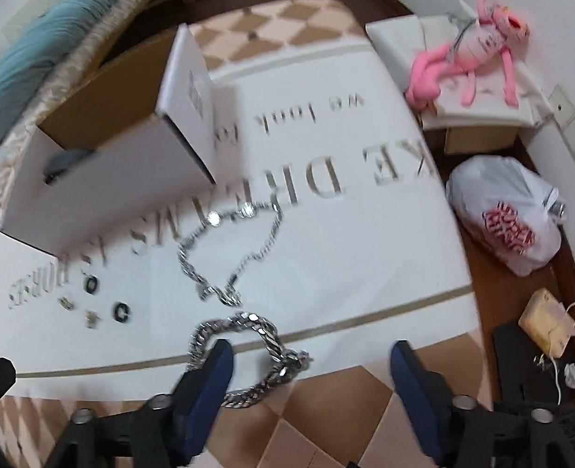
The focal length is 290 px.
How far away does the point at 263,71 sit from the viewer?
0.231 m

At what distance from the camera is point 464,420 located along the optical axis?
0.176ft

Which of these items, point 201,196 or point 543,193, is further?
point 543,193

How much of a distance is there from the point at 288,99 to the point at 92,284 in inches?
8.18

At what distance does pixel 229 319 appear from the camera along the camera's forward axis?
153mm

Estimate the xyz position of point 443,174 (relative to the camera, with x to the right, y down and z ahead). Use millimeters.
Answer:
(390, -163, 643)

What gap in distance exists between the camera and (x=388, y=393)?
123 millimetres

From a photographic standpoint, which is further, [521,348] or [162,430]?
[521,348]

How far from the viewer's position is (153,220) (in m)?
0.190

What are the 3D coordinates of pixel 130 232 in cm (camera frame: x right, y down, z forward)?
(-11.7, -0.4, 19.1)

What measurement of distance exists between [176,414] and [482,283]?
0.661m

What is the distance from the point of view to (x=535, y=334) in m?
0.398

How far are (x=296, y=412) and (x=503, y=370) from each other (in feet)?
1.879

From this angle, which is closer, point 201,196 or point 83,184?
point 83,184

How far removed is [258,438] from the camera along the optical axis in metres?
0.125

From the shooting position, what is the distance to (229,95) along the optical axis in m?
0.225

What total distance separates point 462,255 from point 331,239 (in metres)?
0.079

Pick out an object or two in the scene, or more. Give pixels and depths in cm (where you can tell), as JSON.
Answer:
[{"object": "white plastic bag", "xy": [506, 220], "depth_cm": 40.6}, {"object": "thick silver chain bracelet", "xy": [244, 355]}, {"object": "thin silver chain", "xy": [230, 248]}, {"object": "pink plush toy", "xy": [476, 57], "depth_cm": 47.9}]
